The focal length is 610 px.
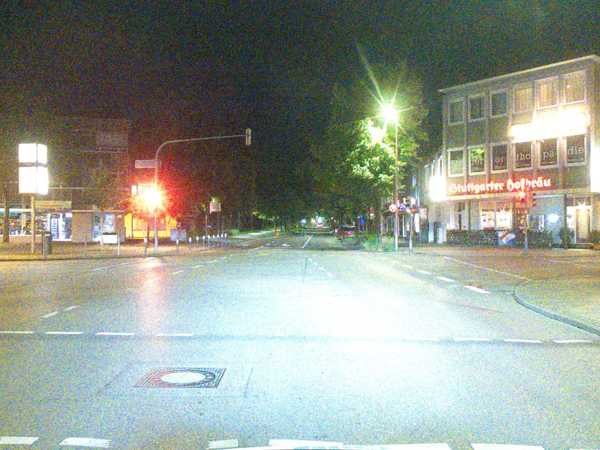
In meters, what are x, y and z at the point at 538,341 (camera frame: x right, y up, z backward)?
(3.27, -1.52, -8.27)

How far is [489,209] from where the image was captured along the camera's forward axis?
1708 inches

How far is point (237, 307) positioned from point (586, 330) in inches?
233

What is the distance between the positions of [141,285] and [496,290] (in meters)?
8.70

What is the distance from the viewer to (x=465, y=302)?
485 inches

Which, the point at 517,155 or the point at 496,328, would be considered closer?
the point at 496,328

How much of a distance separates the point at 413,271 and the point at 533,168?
59.8 feet

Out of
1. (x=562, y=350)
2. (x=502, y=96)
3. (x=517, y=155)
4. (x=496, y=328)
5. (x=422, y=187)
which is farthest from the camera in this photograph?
(x=422, y=187)

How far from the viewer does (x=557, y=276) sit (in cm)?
1836

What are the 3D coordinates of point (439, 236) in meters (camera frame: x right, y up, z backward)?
(11.13, -0.83, -48.12)

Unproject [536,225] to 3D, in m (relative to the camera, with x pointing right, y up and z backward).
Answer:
(14.86, -0.05, -37.77)

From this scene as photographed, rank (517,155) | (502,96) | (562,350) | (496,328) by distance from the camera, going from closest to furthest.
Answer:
(562,350), (496,328), (502,96), (517,155)

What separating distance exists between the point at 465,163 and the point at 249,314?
31.6 metres

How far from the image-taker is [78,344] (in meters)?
7.69

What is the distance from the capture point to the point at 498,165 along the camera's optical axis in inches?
1485

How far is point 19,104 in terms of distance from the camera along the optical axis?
4253 centimetres

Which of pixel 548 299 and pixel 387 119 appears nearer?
pixel 548 299

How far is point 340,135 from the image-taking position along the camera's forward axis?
133 ft

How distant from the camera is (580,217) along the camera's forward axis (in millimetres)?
37369

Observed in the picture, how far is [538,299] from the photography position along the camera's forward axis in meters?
12.2

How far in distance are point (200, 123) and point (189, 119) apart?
176 cm

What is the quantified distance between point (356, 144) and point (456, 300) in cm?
2738
